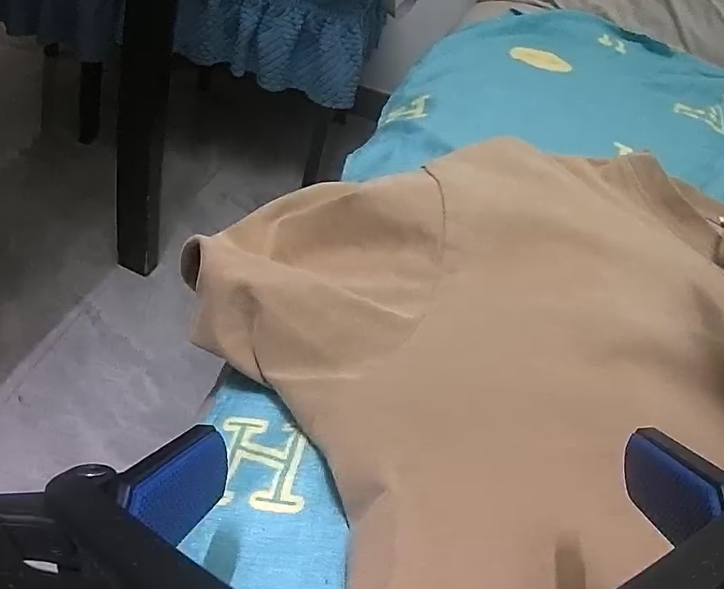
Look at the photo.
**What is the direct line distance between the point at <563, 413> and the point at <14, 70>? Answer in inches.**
56.9 in

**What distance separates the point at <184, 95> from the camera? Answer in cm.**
129.3 cm

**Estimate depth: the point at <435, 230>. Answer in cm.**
30.3 cm

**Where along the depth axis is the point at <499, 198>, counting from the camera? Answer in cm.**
32.8 cm

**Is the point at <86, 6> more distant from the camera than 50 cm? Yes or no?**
Yes

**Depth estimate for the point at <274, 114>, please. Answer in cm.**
130.0 cm

